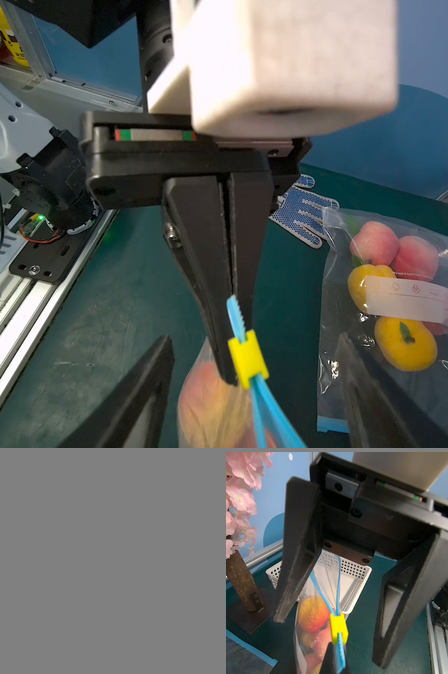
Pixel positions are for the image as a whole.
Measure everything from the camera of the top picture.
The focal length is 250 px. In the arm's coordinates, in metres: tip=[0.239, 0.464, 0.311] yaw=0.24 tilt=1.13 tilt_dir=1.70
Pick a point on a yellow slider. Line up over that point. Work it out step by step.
Yellow slider: pixel (247, 358)
Where the gripper would land: (252, 354)
Offset right in the picture: about -0.004 m
Offset up in the picture: about -0.003 m
Picture right, in the arm's axes = (cos(yaw), sin(yaw)) = (cos(0.24), sin(0.24)) = (0.971, 0.238)
Picture up, in the arm's axes = (-sin(yaw), cos(yaw)) = (-0.238, 0.971)
Move = offset right * picture right + offset up * picture up = -0.004 * (0.971, 0.238) + (-0.003) * (-0.238, 0.971) = (-0.003, -0.004) m
Goal = tip + move = (0.239, 0.464) + (-0.003, -0.004) = (0.236, 0.460) m
Distance to move = sqrt((-0.003)^2 + (-0.004)^2) = 0.005 m
Lined up before moving (within 0.02 m)? 0.005 < 0.02, so yes
